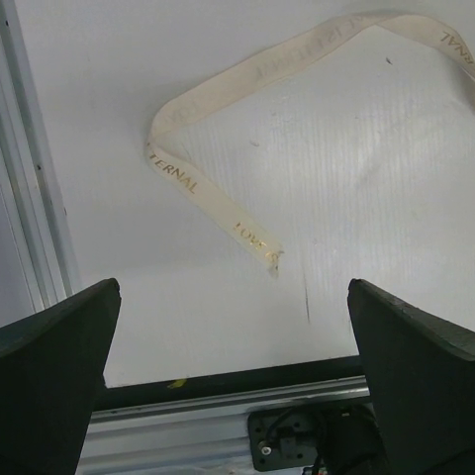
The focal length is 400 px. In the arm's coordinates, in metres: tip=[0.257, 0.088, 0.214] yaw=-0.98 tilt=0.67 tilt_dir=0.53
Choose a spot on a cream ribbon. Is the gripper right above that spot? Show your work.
Cream ribbon: pixel (290, 56)
Spot straight below the gripper: (229, 211)
Gap right in the picture ~ 0.050 m
Gap up in the picture ~ 0.124 m
Picture right, in the arm's axes = (cos(yaw), sin(yaw)) = (cos(-0.98), sin(-0.98)) = (0.557, -0.830)
Picture up, in the arm's axes = (-sin(yaw), cos(yaw)) = (0.830, 0.557)
Move = gap right * picture right + gap up * picture up = 0.050 * (0.557, -0.830) + 0.124 * (0.830, 0.557) = (0.131, 0.028) m
New position = tip + move = (0.257, 0.088) + (0.131, 0.028) = (0.388, 0.116) m
Distance to move = sqrt(0.131**2 + 0.028**2) = 0.134 m
Lined up (within 0.02 m)? 0.134 >= 0.02, so no
